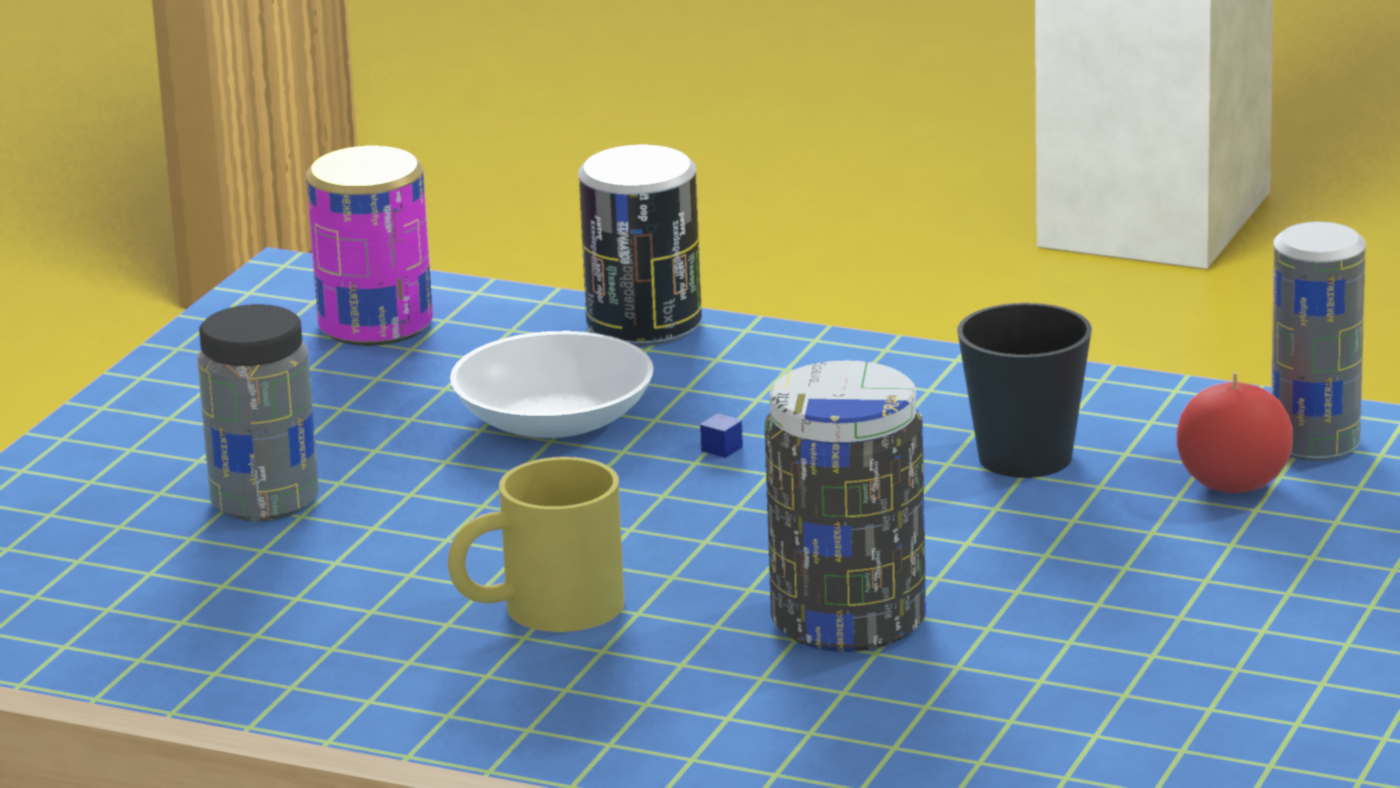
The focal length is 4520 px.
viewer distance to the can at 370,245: 2.84 metres
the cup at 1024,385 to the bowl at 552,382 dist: 0.33 metres
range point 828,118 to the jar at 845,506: 3.34 metres
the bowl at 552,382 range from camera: 2.80 metres
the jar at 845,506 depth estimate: 2.43 metres
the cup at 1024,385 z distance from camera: 2.63 metres
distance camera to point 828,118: 5.74 metres
